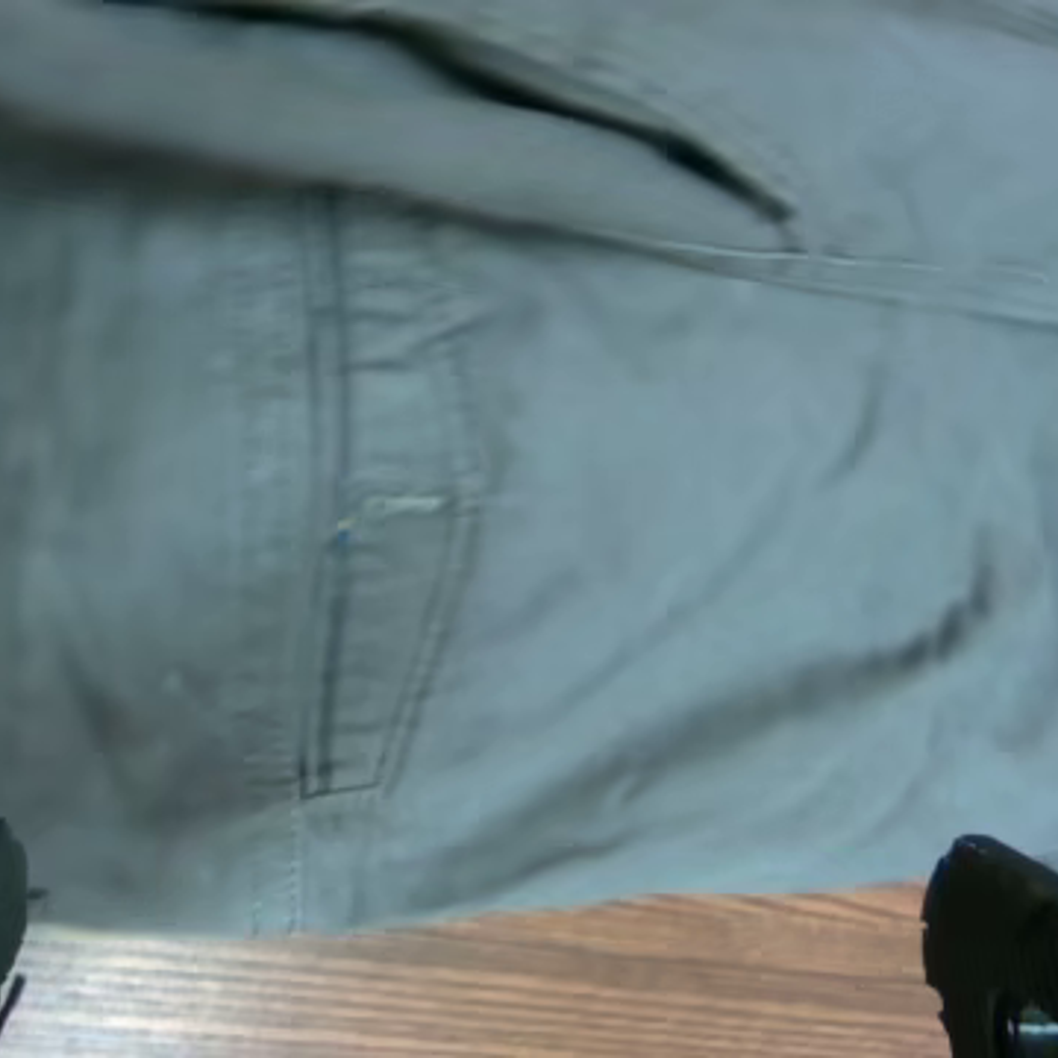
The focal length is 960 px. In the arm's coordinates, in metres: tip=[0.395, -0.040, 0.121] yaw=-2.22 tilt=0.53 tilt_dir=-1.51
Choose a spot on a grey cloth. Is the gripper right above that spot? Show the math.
Grey cloth: at (568, 451)
Spot straight below the gripper: (240, 620)
Error right in the image ~ 0.080 m
Error up in the image ~ 0.037 m
Image right, in the arm's axes = (cos(yaw), sin(yaw)) = (cos(-2.22), sin(-2.22)) = (-0.605, -0.797)
Image up, in the arm's axes = (-sin(yaw), cos(yaw)) = (0.797, -0.605)
Move = error right * image right + error up * image up = 0.080 * (-0.605, -0.797) + 0.037 * (0.797, -0.605) = (-0.019, -0.086) m
New position = tip + move = (0.395, -0.040) + (-0.019, -0.086) = (0.376, -0.126) m
Distance to move = sqrt((-0.019)**2 + (-0.086)**2) = 0.088 m
Lined up (within 0.02 m)? 0.088 >= 0.02, so no
